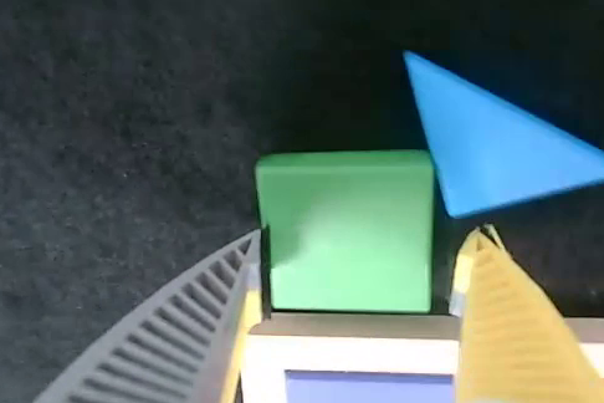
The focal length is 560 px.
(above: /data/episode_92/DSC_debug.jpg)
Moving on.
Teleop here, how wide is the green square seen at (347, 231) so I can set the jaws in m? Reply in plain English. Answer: Around 0.033m, I'd say.
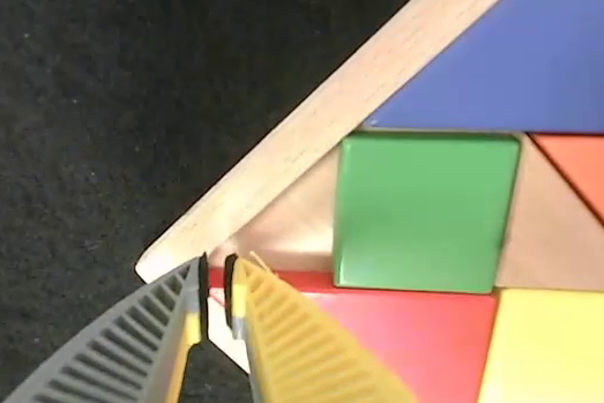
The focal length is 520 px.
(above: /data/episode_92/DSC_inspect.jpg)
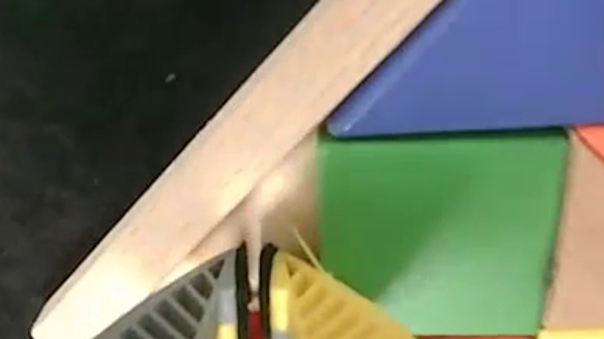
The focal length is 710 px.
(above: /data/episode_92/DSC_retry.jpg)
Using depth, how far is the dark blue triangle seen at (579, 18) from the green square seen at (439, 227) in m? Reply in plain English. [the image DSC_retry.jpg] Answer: They're about 0.041m apart.
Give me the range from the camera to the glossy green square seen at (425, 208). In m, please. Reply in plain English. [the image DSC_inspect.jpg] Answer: That's 0.119m.
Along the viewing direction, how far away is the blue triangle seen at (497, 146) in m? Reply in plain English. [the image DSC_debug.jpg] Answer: Looks like 0.108m.
